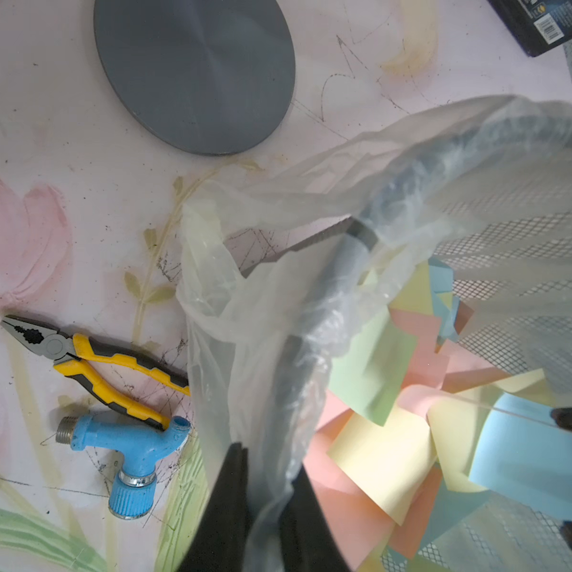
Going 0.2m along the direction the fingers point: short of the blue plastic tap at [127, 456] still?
no
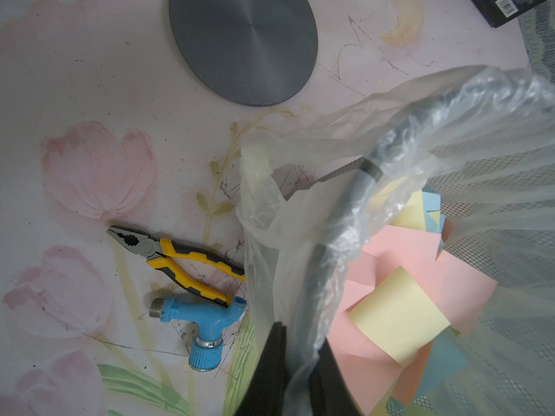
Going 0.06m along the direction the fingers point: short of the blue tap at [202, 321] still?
yes
